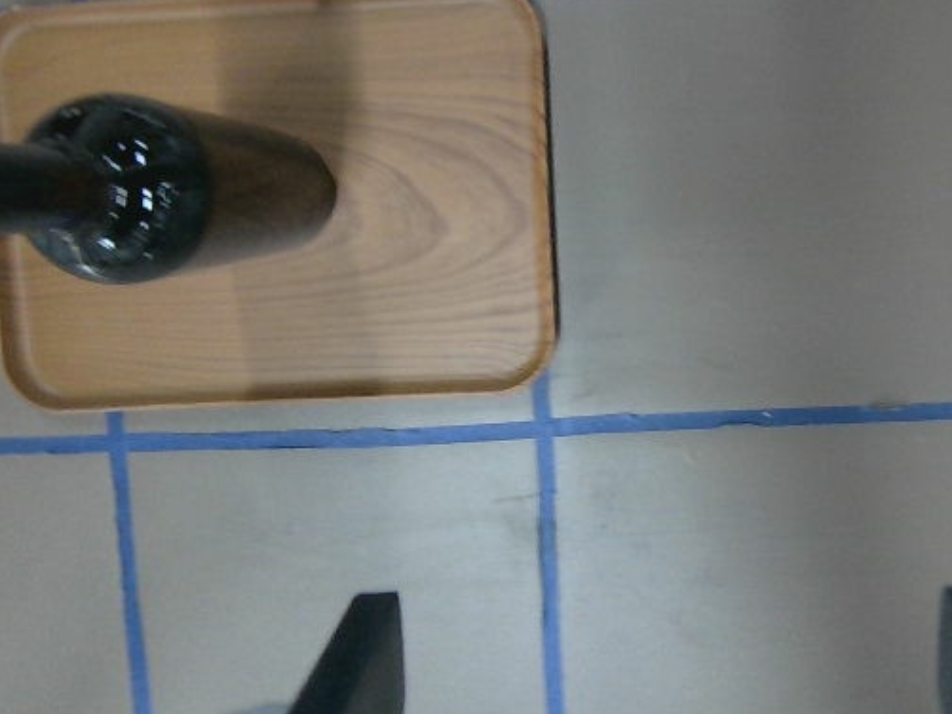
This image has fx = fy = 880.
Operator: What lateral correction lines the TCP up with the bottle?
Robot: left 17.8 cm
Operator: The bottle: does the gripper go up or down in its camera picture to point straight at it?
Robot: up
Operator: Test item: indicate whether the tray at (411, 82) is located left or right of the gripper.
Robot: left
